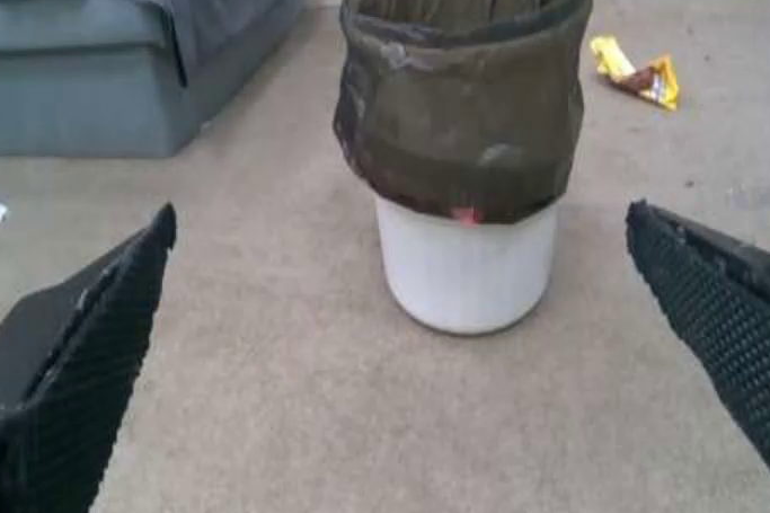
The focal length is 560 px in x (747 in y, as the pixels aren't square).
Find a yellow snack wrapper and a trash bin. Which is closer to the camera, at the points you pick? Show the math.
Yellow snack wrapper: at (654, 81), depth ≈ 98.3 cm
Trash bin: at (462, 104), depth ≈ 47.5 cm
Compare the depths: 47.5 < 98.3
Closer to the camera: trash bin
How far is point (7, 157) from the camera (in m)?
1.139
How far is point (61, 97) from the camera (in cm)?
106.2
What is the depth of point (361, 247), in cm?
74.7
